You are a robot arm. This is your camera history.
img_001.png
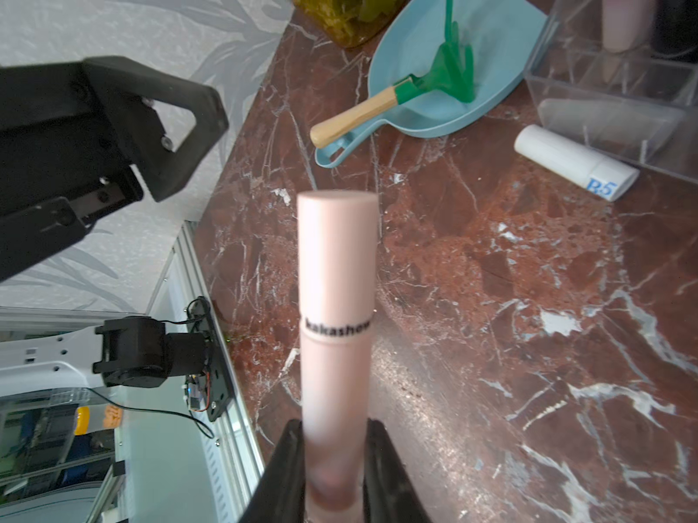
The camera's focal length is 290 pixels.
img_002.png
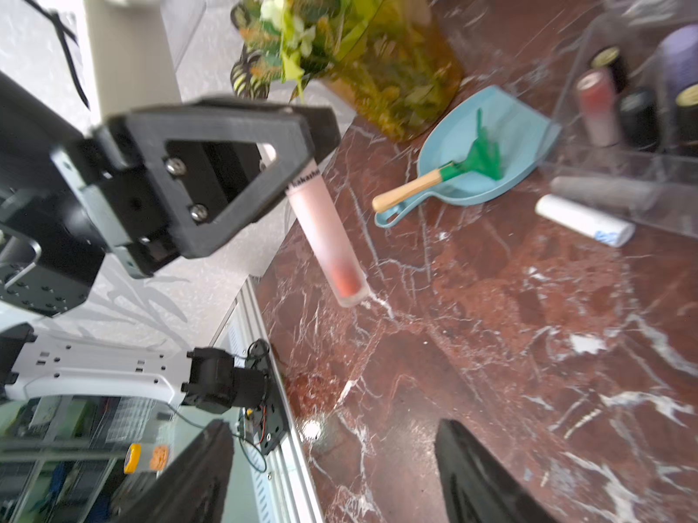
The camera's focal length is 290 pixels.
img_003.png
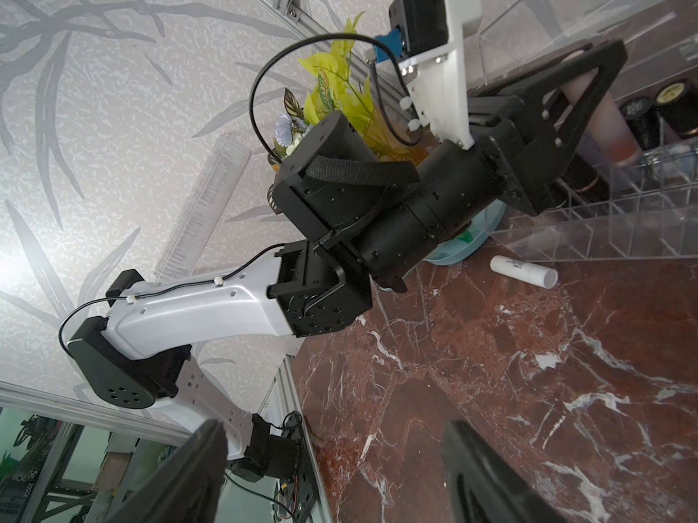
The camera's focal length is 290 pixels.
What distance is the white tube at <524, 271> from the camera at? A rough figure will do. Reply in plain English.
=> About 31 centimetres from the camera.
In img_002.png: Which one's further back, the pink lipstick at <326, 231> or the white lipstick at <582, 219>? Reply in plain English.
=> It's the white lipstick.
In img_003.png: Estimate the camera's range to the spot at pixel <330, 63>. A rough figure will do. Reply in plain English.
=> Close to 48 centimetres.
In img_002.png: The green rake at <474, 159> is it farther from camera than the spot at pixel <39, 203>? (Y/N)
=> Y
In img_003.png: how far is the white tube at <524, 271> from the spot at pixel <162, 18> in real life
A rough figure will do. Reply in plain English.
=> Around 83 centimetres.
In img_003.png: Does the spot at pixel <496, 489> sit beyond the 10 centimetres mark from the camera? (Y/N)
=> N
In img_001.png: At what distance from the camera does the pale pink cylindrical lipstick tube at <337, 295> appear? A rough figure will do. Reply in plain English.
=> 7 centimetres, roughly.
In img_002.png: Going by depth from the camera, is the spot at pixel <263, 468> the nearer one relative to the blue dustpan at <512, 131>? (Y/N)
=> N
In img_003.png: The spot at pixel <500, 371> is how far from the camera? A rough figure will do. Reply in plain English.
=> Depth: 31 centimetres.
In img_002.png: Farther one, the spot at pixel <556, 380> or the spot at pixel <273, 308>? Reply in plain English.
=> The spot at pixel <273, 308> is the farther one.
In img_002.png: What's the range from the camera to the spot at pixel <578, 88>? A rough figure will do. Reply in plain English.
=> About 22 centimetres from the camera.
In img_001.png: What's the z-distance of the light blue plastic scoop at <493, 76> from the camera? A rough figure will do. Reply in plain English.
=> Roughly 25 centimetres.
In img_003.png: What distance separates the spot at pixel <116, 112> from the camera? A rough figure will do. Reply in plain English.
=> The camera is 62 centimetres from the spot at pixel <116, 112>.
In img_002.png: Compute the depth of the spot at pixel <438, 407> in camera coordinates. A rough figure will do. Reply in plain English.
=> 31 centimetres, roughly.
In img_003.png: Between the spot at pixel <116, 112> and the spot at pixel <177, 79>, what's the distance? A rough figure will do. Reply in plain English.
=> Somewhere around 15 centimetres.
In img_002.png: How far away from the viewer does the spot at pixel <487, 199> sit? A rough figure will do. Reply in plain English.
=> 34 centimetres or so.
